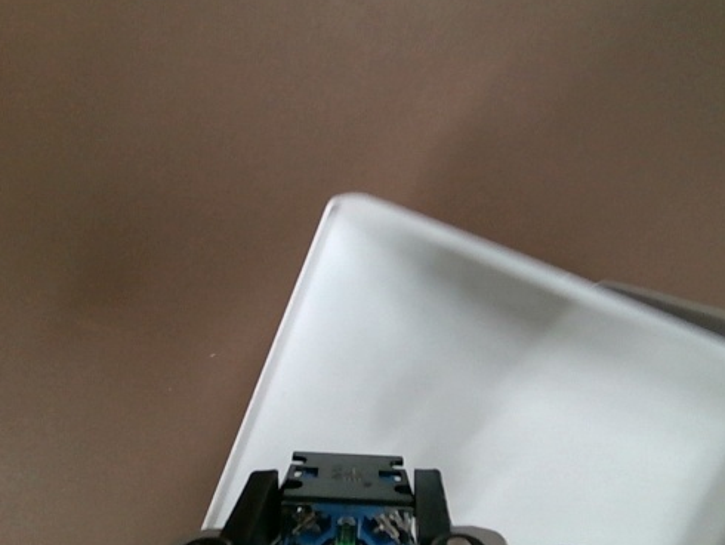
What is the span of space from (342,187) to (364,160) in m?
0.021

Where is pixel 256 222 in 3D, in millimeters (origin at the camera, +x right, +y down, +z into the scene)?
(-66, -31, 360)

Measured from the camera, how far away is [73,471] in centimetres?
37.6

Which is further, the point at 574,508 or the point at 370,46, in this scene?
the point at 370,46

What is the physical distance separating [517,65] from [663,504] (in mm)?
262

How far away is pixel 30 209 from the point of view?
1.150 feet

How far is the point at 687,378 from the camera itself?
25.9cm

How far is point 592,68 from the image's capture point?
360 mm

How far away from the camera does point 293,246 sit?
14.33 inches

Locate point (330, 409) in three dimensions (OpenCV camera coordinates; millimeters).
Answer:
(-16, 69, 286)

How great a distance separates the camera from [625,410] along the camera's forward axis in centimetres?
26.5

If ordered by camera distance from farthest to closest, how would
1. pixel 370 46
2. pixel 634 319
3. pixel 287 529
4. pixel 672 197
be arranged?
pixel 672 197 > pixel 370 46 > pixel 634 319 > pixel 287 529

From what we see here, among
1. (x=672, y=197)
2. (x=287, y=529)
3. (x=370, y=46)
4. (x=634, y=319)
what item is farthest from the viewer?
(x=672, y=197)

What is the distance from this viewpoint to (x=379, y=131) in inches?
14.05

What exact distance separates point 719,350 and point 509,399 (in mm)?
98

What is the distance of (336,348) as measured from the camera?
277 mm

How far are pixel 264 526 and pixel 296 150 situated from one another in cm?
25.7

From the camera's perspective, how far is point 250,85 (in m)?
0.348

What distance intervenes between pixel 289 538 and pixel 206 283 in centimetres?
24.3

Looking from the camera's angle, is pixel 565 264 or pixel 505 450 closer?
pixel 505 450

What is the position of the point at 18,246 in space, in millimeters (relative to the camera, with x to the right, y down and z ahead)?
(-209, -16, 353)

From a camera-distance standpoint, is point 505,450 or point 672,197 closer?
point 505,450

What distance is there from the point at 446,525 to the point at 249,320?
0.261 m
